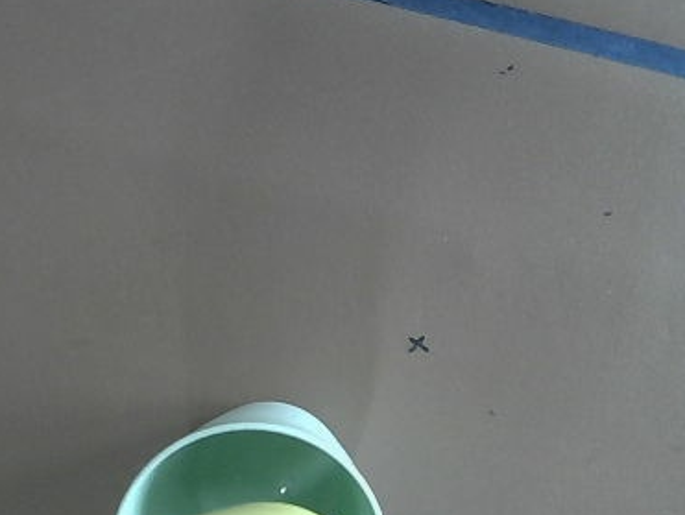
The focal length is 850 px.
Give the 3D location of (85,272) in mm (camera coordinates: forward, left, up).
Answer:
(314, 95, -5)

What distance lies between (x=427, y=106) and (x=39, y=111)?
143 mm

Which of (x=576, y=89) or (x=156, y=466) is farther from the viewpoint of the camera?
(x=576, y=89)

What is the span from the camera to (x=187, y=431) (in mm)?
316

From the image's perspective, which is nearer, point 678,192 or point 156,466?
point 156,466

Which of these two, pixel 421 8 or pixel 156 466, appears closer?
pixel 156 466

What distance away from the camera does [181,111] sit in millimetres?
314

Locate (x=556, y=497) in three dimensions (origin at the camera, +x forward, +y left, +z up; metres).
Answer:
(0.319, -0.080, -0.089)

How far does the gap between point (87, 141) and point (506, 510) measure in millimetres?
207

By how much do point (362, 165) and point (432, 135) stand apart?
28mm

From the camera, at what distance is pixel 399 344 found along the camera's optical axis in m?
0.317

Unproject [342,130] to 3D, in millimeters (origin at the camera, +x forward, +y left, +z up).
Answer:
(315, 0, 47)

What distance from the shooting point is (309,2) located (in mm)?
314

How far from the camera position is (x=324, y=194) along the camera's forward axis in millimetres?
316

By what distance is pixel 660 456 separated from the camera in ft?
1.049

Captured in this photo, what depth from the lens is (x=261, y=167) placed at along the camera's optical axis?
315 millimetres

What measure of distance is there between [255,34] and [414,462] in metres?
0.169

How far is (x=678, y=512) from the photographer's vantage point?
0.320m

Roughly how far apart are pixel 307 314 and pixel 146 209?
0.071 m

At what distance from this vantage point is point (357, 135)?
0.315 meters

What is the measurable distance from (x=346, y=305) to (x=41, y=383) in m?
0.117
